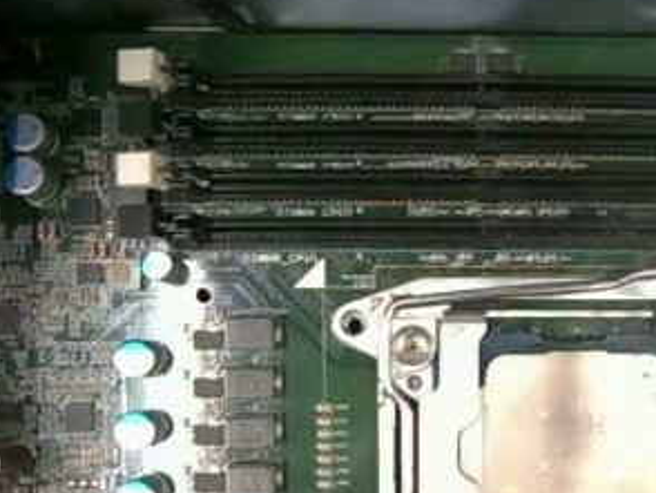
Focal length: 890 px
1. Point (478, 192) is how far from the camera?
19.3 cm
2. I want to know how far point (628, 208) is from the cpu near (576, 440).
5.2 cm
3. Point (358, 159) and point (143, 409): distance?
7.1 cm
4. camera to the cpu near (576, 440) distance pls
17.8 cm
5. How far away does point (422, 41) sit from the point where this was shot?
20.0 cm
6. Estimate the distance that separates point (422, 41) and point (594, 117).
4.1 cm
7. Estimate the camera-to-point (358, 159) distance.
19.8 cm
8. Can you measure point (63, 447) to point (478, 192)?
10.6 cm
